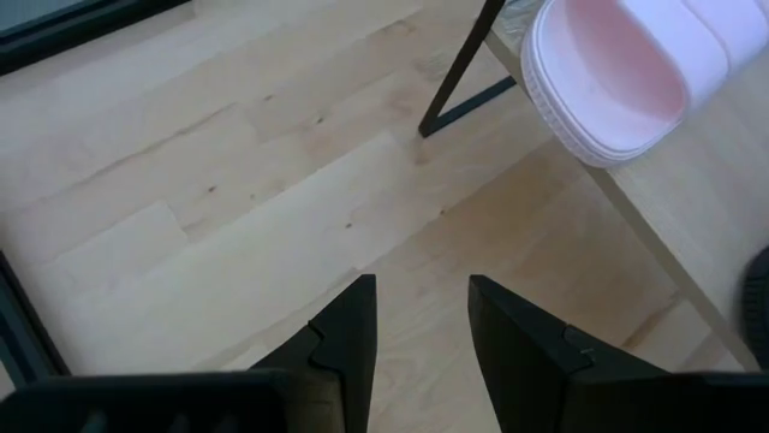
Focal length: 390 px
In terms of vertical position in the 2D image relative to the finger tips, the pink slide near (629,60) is further up.
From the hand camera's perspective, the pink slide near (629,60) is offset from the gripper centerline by 6 cm up.
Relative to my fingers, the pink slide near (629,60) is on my right.
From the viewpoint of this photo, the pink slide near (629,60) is 20 cm away.
